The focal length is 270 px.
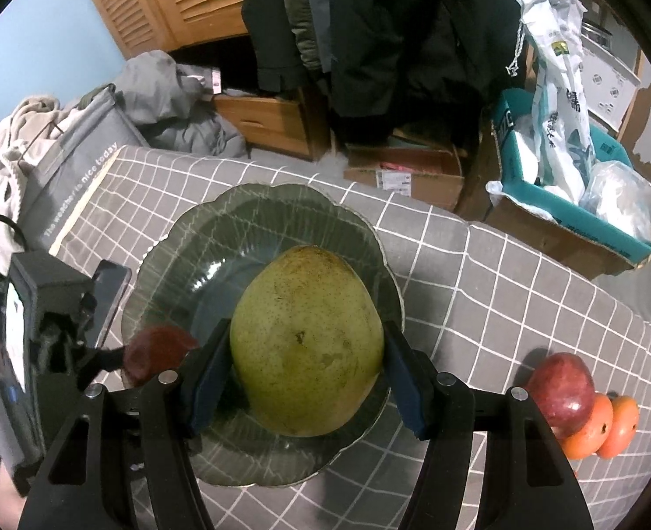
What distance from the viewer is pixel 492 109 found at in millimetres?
358

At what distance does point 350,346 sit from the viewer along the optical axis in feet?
0.284

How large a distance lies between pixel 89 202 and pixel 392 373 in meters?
0.518

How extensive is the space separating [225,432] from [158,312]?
130 millimetres

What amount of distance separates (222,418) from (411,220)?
0.242 metres

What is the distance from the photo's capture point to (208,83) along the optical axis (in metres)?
0.640

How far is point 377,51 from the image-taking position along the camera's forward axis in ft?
0.966

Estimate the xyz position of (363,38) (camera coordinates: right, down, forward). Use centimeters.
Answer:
(5.9, -30.9, 27.3)

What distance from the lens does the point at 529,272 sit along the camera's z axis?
19.3 cm

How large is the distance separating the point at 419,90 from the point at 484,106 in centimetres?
12.8

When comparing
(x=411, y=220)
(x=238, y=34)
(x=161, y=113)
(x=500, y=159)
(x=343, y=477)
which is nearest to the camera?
(x=343, y=477)

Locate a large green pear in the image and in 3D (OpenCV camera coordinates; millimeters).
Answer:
[308,342], at (-5, 24, 83)

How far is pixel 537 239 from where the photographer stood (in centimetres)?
32.8

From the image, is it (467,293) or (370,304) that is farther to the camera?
(467,293)

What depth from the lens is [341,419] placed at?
0.092 meters

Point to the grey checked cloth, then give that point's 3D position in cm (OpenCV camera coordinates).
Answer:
[494, 289], at (14.3, 2.2, 19.6)

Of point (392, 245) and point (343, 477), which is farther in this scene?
point (392, 245)

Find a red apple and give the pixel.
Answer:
(562, 390)

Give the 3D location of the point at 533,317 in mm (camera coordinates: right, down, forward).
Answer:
(187, 48, 185)

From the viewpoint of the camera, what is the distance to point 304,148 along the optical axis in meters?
0.727
